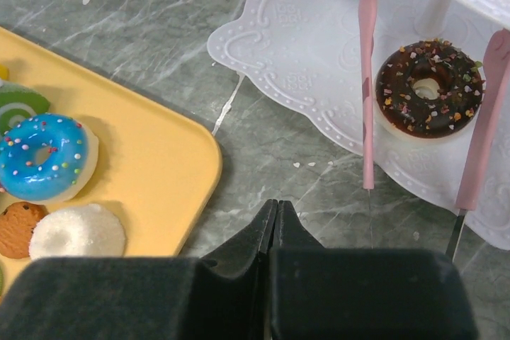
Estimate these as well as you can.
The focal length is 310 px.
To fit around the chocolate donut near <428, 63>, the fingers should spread 6 cm.
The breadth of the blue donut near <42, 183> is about 7 cm.
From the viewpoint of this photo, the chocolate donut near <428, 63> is 20 cm away.
